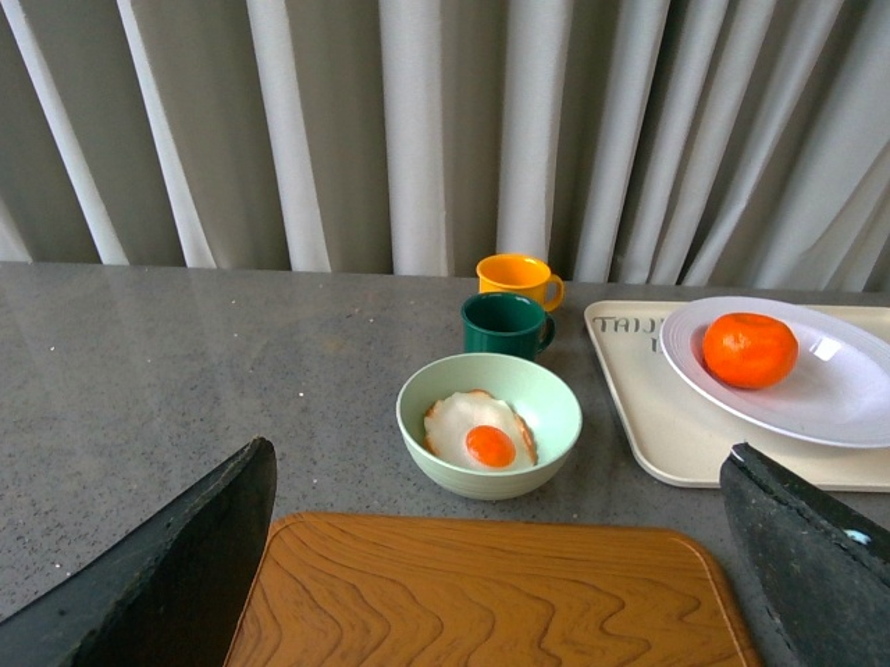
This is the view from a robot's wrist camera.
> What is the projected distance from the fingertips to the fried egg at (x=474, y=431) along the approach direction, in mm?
about 249 millimetres
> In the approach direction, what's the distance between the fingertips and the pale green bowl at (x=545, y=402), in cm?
about 27.2 centimetres
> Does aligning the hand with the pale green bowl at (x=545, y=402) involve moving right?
yes
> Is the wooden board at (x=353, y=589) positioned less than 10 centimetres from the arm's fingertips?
no
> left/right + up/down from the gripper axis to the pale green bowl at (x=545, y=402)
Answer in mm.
right: 71 millimetres, down: 187 millimetres
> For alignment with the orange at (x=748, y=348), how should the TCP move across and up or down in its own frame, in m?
right: 0.253 metres, down: 0.171 metres
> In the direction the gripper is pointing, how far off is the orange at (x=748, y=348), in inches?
about 12.9 inches
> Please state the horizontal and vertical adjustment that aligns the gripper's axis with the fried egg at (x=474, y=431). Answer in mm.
right: 15 millimetres, down: 196 millimetres
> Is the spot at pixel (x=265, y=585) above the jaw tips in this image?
no
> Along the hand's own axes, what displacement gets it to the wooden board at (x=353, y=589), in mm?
left: 61 millimetres, down: 216 millimetres, forward: 129 millimetres
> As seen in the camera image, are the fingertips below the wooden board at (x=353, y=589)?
no
